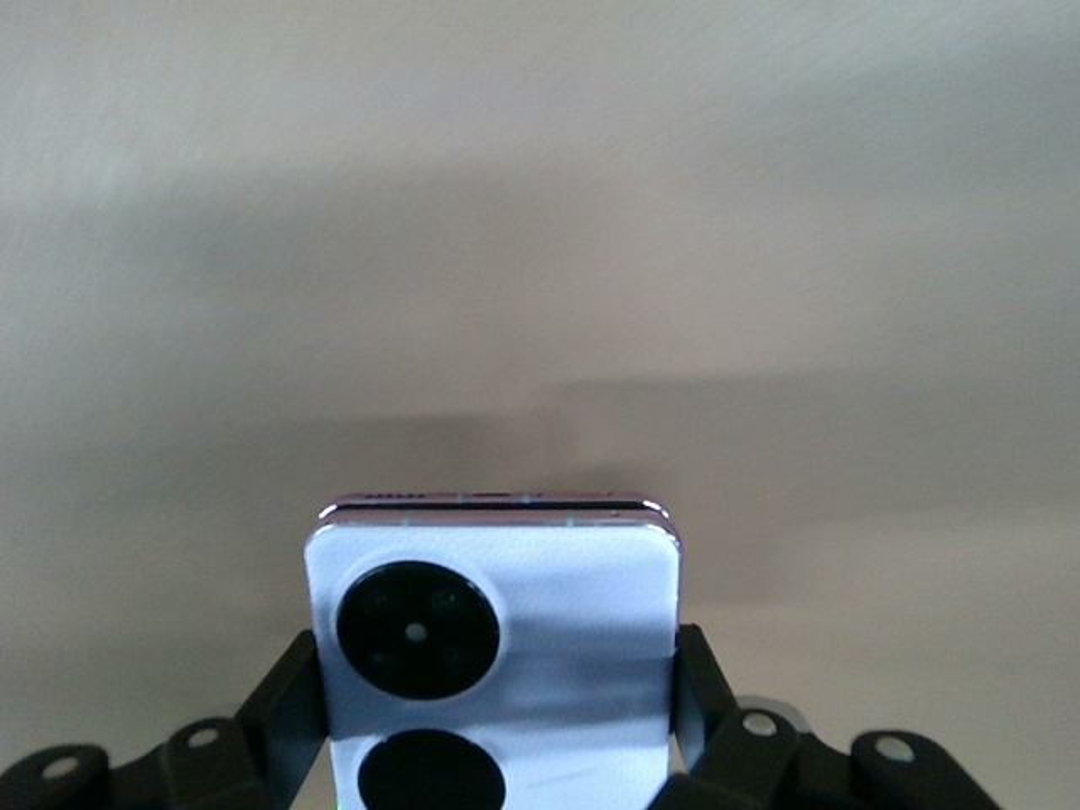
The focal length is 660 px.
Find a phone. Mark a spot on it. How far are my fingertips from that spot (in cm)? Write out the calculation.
Where the fingertips would meet: at (501, 645), depth ≈ 16.4 cm
Phone: at (496, 628), depth ≈ 13.0 cm
Ahead = object depth − fingertip depth = 13.0 − 16.4 = -3.4 cm
Right of the fingertips ≈ 0.1 cm
Down from the fingertips ≈ -1.6 cm
Total distance = √(ahead² + right² + down²) = √((-3.4)² + 0.1² + (-1.6)²) = 3.8 cm
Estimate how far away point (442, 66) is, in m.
0.17
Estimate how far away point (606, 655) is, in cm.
13.4
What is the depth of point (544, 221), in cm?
18.9
